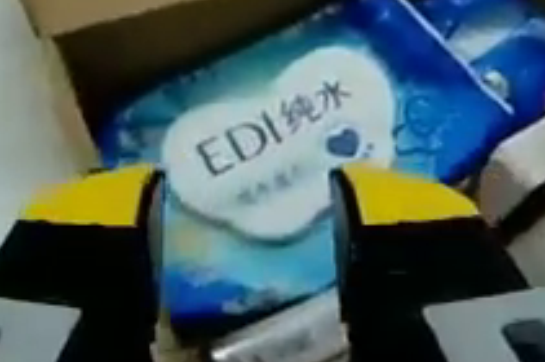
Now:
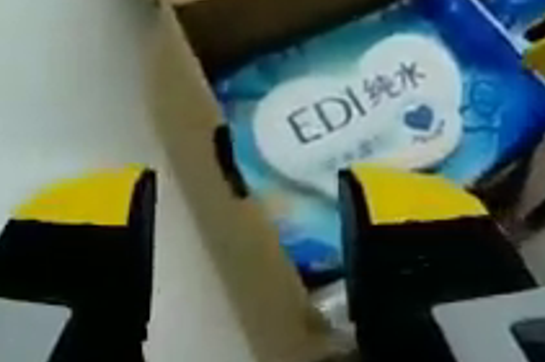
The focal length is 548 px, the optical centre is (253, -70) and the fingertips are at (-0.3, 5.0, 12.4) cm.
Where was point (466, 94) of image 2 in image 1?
[401, 113]
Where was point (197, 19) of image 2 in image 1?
[85, 48]
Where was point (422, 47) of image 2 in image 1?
[349, 62]
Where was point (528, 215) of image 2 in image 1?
[495, 230]
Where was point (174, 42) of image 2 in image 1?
[56, 76]
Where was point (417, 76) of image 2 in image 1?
[341, 95]
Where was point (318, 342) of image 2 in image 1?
out of view
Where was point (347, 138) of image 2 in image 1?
[261, 168]
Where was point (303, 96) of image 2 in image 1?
[214, 123]
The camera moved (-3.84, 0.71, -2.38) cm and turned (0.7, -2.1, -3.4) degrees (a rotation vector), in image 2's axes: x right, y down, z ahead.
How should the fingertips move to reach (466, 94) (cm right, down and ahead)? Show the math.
Same point in image 1: (401, 113)
Lens distortion: too large to triangulate
Depth ≈ 26.0 cm
Right of the camera ≈ 11.1 cm
Down from the camera ≈ 8.6 cm
Offset = (right, down, depth) - fingertips = (11.1, 8.6, 26.0) - (-0.3, 5.0, 12.4) = (11.4, 3.6, 13.6) cm
Between the fingers? no
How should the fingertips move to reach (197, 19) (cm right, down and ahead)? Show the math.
Same point in image 1: (85, 48)
Lens distortion: too large to triangulate
Depth ≈ 23.6 cm
Right of the camera = (x - centre x) · depth / focal length = (197 - 253) · 23.6 / 548 = -2.4 cm
Down from the camera = (y - centre y) · depth / focal length = (19 - (-70)) · 23.6 / 548 = 3.8 cm
Offset = (right, down, depth) - fingertips = (-2.4, 3.8, 23.6) - (-0.3, 5.0, 12.4) = (-2.1, -1.2, 11.2) cm
Between the fingers? no
